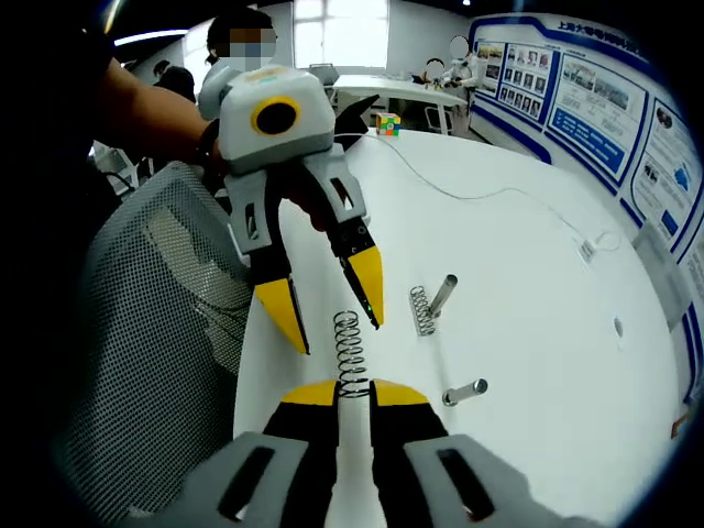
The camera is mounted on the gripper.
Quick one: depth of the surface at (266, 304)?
The depth is 12.9 cm.
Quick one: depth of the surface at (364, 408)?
The depth is 17.2 cm.
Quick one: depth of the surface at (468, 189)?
The depth is 39.3 cm.
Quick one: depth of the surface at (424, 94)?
The depth is 145.9 cm.
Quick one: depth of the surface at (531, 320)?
The depth is 22.2 cm.
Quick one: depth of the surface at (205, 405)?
The depth is 16.2 cm.
